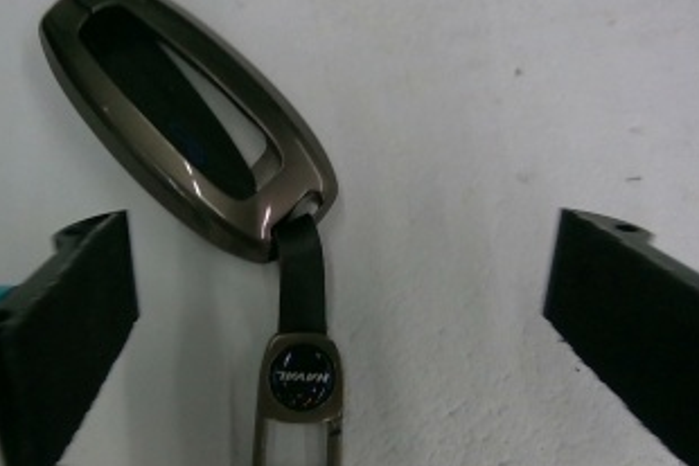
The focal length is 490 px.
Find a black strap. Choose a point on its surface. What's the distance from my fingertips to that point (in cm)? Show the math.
Where the fingertips would meet: at (327, 244), depth ≈ 11.2 cm
Black strap: at (294, 233), depth ≈ 11.8 cm
Forward = object depth − fingertip depth = 11.8 − 11.2 = 0.6 cm
Right of the fingertips ≈ -0.7 cm
Down from the fingertips ≈ -0.2 cm
Total distance = √(forward² + right² + down²) = √(0.6² + (-0.7)² + (-0.2)²) = 0.9 cm
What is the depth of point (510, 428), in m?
0.124
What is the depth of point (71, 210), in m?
0.129
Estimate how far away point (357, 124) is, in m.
0.137
